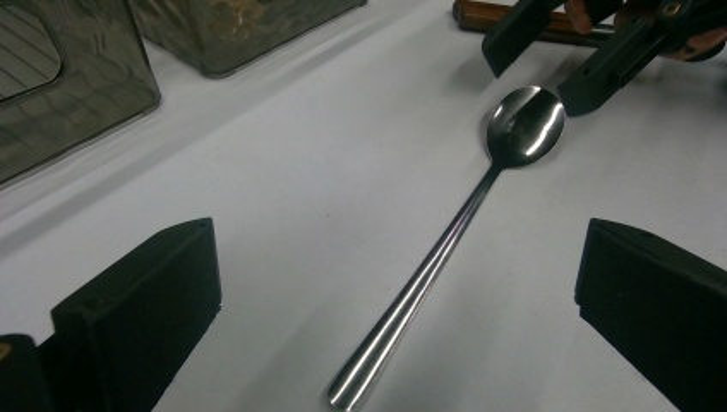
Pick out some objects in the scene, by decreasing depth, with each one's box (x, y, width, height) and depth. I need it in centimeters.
- silver metal spoon: [327, 86, 239, 324]; 19.1 cm
- translucent gray plastic container: [130, 0, 237, 77]; 19.0 cm
- translucent gray plastic container: [0, 0, 161, 182]; 14.6 cm

